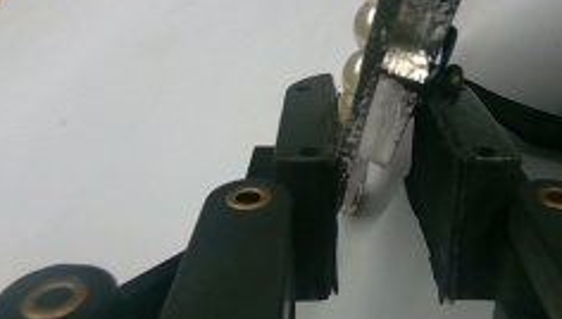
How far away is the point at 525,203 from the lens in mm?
70

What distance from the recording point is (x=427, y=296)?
0.132 metres

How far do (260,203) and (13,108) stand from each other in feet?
0.675

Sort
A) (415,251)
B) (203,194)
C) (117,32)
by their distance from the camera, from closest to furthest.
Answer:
(415,251), (203,194), (117,32)

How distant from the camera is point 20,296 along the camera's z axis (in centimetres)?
6.5

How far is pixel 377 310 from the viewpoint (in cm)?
13.5

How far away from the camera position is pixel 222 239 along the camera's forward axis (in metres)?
0.071

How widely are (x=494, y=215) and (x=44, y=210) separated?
170 mm

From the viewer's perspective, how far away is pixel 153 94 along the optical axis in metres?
0.219

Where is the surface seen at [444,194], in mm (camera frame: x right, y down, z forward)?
(28, 6, 85)

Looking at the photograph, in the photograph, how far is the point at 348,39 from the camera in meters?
0.200

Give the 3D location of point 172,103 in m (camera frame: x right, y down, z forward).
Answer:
(-0.042, -0.022, 0.211)

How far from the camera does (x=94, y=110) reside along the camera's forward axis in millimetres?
225

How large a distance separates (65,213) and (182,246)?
53mm

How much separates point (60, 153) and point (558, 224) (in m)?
0.194

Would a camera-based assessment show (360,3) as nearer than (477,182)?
No

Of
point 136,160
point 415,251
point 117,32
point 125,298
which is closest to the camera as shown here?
point 125,298

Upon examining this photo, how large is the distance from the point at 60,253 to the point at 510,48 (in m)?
0.168

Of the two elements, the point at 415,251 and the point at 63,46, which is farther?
the point at 63,46

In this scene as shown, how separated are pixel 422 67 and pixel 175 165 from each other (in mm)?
126

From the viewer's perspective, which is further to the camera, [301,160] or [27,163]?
[27,163]

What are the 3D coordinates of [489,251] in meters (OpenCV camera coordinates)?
(0.034, 0.015, 0.081)

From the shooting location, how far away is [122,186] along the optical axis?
0.633 feet
